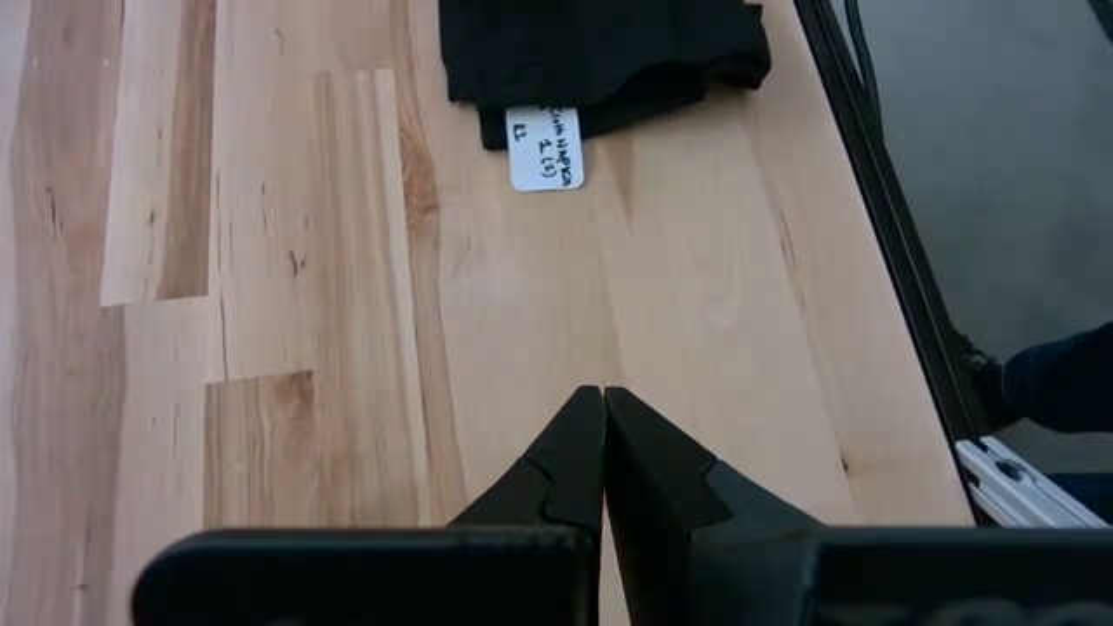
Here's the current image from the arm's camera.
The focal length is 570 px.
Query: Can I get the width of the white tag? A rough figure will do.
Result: about 4 cm
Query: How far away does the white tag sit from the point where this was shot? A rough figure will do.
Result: about 28 cm
